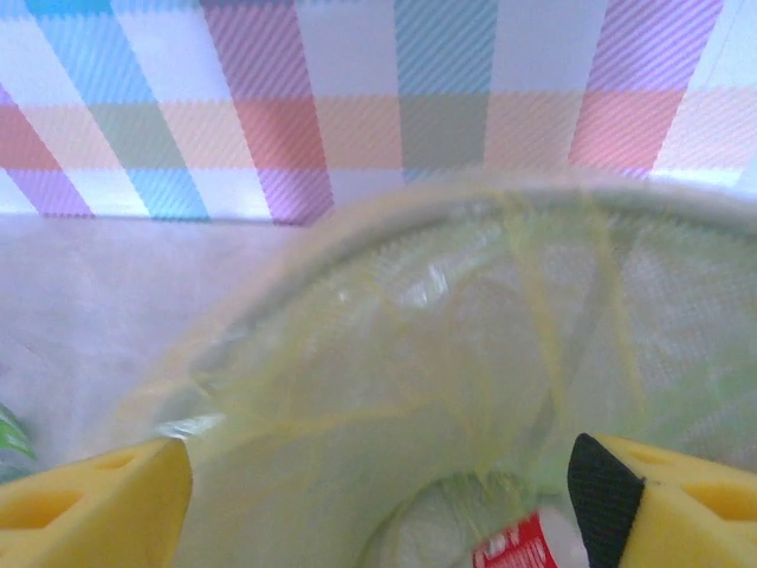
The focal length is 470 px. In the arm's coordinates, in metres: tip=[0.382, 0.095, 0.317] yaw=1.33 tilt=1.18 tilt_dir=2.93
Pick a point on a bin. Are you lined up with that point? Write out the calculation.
Bin: pixel (389, 344)
Where the gripper would land if lowered vertically: below the picture
Offset right in the picture ≈ 0.000 m
Offset up in the picture ≈ 0.082 m
Picture right, in the arm's axes = (cos(yaw), sin(yaw)) = (cos(1.33), sin(1.33)) = (0.238, 0.971)
Picture up, in the arm's axes = (-sin(yaw), cos(yaw)) = (-0.971, 0.238)
Move = offset right × picture right + offset up × picture up = 0.000 × (0.238, 0.971) + 0.082 × (-0.971, 0.238) = (-0.080, 0.020) m
Target = tip + move = (0.382, 0.095) + (-0.080, 0.020) = (0.302, 0.115) m
Length of the move = √((-0.080)² + 0.020²) = 0.082 m
Lined up (within 0.02 m)? 0.082 ≥ 0.02, so no
